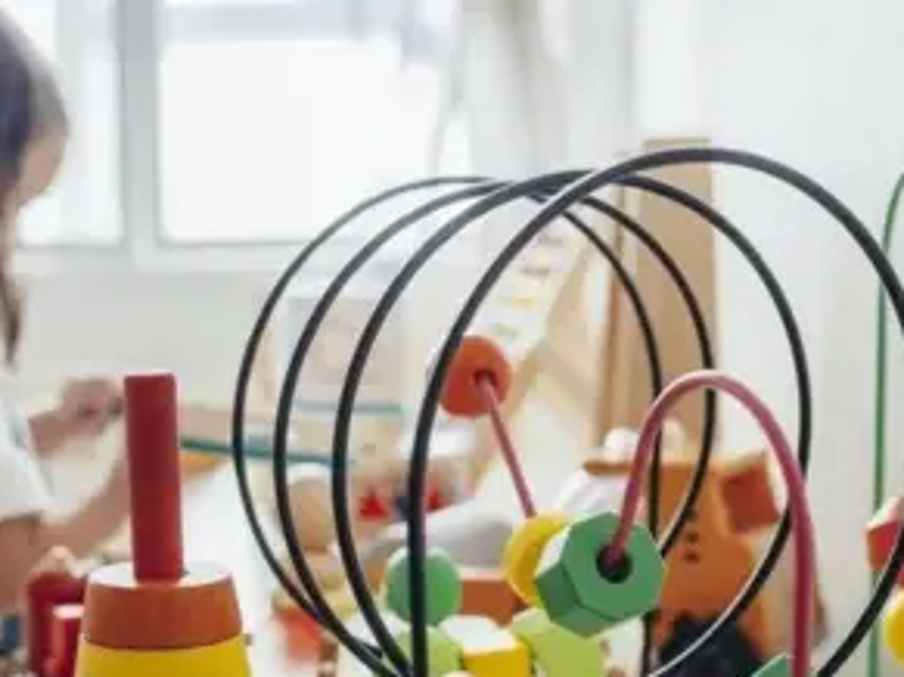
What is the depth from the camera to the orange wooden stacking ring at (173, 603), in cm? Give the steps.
Opposite edges: (83, 605), (238, 605)
Physical size across the line of sight ≈ 3.6 cm
Size in pixels = 238 - 83 = 155 px
Focal length ≈ 1820 px
Depth = focal length · physical size / size in pixels = 1820 · 3.6 / 155 = 42.3 cm
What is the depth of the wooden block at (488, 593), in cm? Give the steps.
Opposite edges: (461, 605), (525, 605)
Physical size across the line of sight ≈ 2.8 cm
Size in pixels = 525 - 461 = 64 px
Depth = focal length · physical size / size in pixels = 1820 · 2.8 / 64 = 79.6 cm
